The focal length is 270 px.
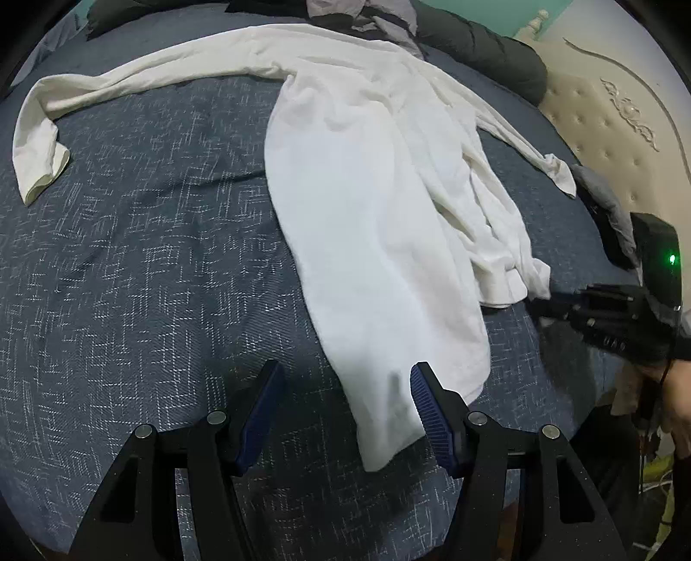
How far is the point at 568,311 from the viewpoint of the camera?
18.9 cm

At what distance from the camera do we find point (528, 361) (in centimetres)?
19.4

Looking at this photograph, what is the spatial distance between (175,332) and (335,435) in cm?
9.9

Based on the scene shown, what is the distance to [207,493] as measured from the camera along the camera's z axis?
0.142ft

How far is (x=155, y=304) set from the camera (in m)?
0.117

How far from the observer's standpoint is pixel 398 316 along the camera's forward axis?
0.516 feet

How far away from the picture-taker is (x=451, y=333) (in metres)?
0.162

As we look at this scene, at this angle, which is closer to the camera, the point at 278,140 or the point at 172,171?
the point at 172,171

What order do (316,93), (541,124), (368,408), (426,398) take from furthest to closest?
(541,124), (316,93), (368,408), (426,398)

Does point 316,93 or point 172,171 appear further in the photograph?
point 316,93

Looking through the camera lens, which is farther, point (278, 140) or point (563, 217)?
point (563, 217)

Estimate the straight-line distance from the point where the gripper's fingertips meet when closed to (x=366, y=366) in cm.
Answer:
1.5

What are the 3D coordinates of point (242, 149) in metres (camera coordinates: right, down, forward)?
(-0.078, -0.110, 0.172)

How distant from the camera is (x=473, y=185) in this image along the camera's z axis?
0.265 m

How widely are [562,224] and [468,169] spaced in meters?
0.263

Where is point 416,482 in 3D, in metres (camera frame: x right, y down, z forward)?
(0.043, 0.112, 0.126)

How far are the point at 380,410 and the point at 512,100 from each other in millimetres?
1109

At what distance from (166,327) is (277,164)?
5.29 inches

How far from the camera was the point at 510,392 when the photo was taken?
175 millimetres

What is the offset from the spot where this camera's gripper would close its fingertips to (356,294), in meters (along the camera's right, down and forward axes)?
(0.007, -0.035, 0.026)

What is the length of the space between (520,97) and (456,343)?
119.4 centimetres

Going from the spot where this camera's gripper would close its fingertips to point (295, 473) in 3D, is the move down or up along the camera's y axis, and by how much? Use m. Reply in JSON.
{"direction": "down", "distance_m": 0.055}

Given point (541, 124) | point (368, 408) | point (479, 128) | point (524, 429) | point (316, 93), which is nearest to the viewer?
point (368, 408)

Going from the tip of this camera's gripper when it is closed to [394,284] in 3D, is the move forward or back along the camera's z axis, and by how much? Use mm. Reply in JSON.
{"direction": "forward", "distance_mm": 36}

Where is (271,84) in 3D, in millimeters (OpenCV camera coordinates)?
(-80, -226, 213)

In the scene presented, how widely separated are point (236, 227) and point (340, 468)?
15.0 cm

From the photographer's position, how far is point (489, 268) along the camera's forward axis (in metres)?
0.196
